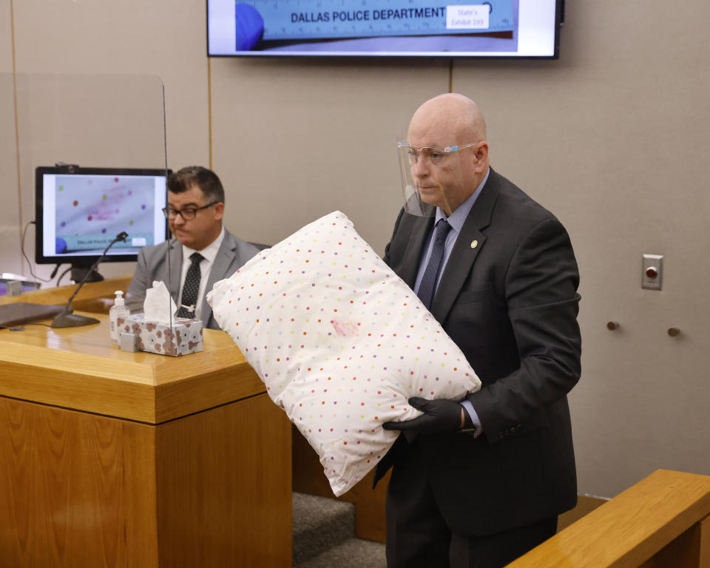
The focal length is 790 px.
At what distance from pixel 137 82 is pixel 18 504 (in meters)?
1.15

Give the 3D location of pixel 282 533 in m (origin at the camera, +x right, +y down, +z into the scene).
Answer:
(-0.20, 0.69, 2.21)

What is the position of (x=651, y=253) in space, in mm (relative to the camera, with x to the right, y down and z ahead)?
(1023, -106, 2746)

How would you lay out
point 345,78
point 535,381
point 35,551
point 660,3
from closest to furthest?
point 535,381 → point 35,551 → point 660,3 → point 345,78

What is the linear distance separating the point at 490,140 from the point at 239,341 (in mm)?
1713

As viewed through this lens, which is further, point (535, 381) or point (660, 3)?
point (660, 3)

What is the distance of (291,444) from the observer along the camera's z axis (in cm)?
220

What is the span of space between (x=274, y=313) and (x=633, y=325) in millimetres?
1707

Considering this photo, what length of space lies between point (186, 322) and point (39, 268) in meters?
0.83

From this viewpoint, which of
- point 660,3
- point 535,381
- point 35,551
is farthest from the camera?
point 660,3

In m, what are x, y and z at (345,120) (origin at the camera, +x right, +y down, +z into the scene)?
(-0.04, -0.67, 3.26)

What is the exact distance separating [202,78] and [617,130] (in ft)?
5.96

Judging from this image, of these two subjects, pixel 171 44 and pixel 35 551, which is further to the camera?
pixel 171 44

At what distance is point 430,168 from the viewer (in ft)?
4.96

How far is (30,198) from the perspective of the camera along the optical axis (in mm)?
2361

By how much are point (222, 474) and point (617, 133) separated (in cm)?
177

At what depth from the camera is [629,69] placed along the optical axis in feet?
8.91

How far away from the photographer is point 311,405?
4.69 ft

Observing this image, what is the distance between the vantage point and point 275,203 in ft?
11.3

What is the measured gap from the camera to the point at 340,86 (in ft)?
10.7

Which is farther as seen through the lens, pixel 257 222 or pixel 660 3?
pixel 257 222

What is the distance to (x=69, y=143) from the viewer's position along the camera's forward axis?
92.7 inches

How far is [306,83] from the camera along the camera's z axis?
10.9 feet
